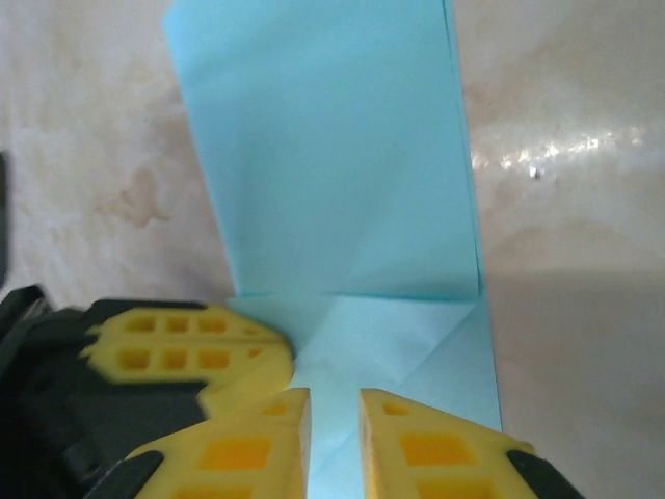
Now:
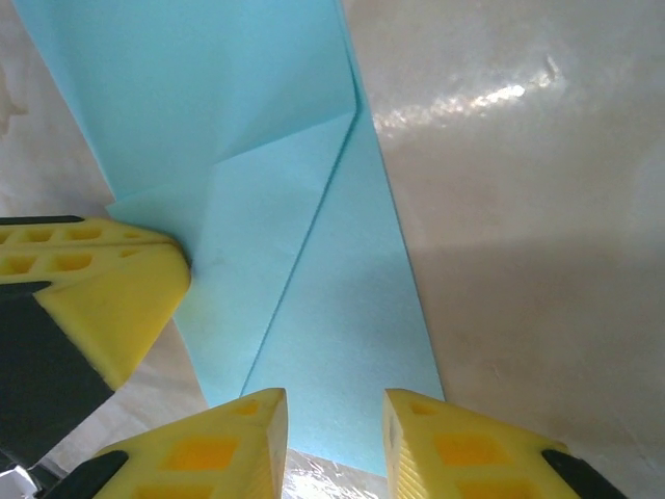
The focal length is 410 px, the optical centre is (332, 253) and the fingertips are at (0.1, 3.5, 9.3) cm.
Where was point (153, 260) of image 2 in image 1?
[273, 360]
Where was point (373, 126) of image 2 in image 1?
[489, 315]
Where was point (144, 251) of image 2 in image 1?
[266, 350]
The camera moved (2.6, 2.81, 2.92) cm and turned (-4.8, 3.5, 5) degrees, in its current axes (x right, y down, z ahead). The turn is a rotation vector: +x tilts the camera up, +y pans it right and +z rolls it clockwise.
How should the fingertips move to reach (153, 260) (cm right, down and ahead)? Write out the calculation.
Match in image 1: (273, 360)
Lens distortion: small
Without the rotation = (273, 360) rotated by (4.8, -3.5, -5) degrees = (257, 331)
Disparity in x = 257 − 153 = 104 px
Pixels from centre = 257 − 332 = -75 px
Depth = (focal length × move right − pixels from centre × move ahead) / disparity = (410 × 2.6 − (-75) × 2.92) / 104 = (1066 − (-219)) / 104 = 1285 / 104 = 12.4 cm
Right of the camera = (x − centre x) × depth / focal length = (153 − 332) × 12.4 / 410 = -5.4 cm
Down from the camera = (y − centre y) × depth / focal length = (260 − 253) × 12.4 / 410 = 0.2 cm
Offset = (right, down, depth) − fingertips = (-5.4, 0.2, 12.4) − (0.1, 3.5, 9.3) = (-5.5, -3.3, 3.1) cm
Between the fingers? no
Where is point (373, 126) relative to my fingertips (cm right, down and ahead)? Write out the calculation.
Match in image 1: (489, 315)
Lens distortion: small
Without the rotation = (489, 315) rotated by (4.8, -3.5, -5) degrees = (463, 267)
Disparity in y = 267 − 126 = 141 px
Pixels from centre = 267 − 253 = 14 px
Depth = (focal length × move down − pixels from centre × move ahead) / disparity = (410 × 2.81 − 14 × 2.92) / 141 = (1152.1 − 40.88) / 141 = 1111.22 / 141 = 7.9 cm
Right of the camera = (x − centre x) × depth / focal length = (373 − 332) × 7.9 / 410 = 0.8 cm
Down from the camera = (y − centre y) × depth / focal length = (126 − 253) × 7.9 / 410 = -2.4 cm
Offset = (right, down, depth) − fingertips = (0.8, -2.4, 7.9) − (0.1, 3.5, 9.3) = (0.7, -5.9, -1.4) cm
Between the fingers? no
